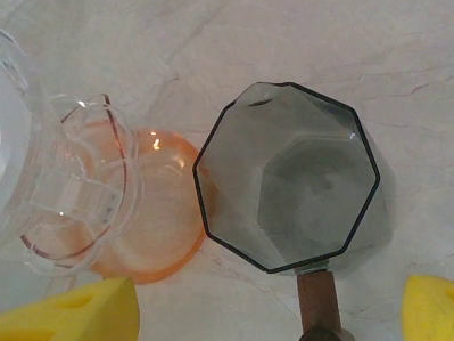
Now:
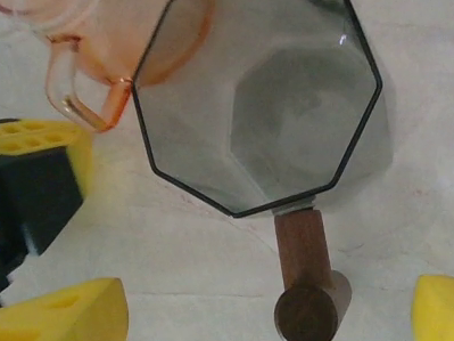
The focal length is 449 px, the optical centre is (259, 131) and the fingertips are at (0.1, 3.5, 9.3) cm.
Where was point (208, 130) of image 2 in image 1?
[240, 204]
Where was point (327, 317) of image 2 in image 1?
out of view
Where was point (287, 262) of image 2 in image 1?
[306, 310]
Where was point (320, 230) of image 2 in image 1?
[332, 288]
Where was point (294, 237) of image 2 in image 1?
[311, 291]
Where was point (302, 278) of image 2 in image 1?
[317, 324]
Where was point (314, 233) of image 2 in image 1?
[328, 289]
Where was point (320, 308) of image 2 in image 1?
out of view
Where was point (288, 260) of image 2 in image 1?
[307, 309]
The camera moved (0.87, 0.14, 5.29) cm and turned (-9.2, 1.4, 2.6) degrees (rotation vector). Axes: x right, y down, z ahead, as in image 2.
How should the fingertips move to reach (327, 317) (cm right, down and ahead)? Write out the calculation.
Match in image 1: out of view, so can't triangulate
Estimated depth: about 12.8 cm
Right of the camera = (x - centre x) * depth / focal length = (327 - 259) * 12.8 / 449 = 1.9 cm
Down from the camera = (y - centre y) * depth / focal length = (317 - 131) * 12.8 / 449 = 5.3 cm
Offset = (right, down, depth) - fingertips = (1.9, 5.3, 12.8) - (0.1, 3.5, 9.3) = (1.8, 1.8, 3.5) cm
Between the fingers? no
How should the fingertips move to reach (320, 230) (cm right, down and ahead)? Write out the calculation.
Match in image 1: (332, 288)
Lens distortion: small
Corrected for the turn = (332, 288) rotated by (9.2, -1.4, -2.6) degrees = (323, 207)
Shift in y = 207 - 230 = -23 px
Pixels from centre = 207 - 131 = 76 px
Depth = (focal length * move down - pixels from centre * move ahead) / shift = (449 * 0.14 - 76 * 5.29) / (-23) = (62.86 - 402.04) / (-23) = -339.18 / (-23) = 14.7 cm
Right of the camera = (x - centre x) * depth / focal length = (320 - 259) * 14.7 / 449 = 2.0 cm
Down from the camera = (y - centre y) * depth / focal length = (230 - 131) * 14.7 / 449 = 3.2 cm
Offset = (right, down, depth) - fingertips = (2.0, 3.2, 14.7) - (0.1, 3.5, 9.3) = (1.9, -0.3, 5.4) cm
Between the fingers? no
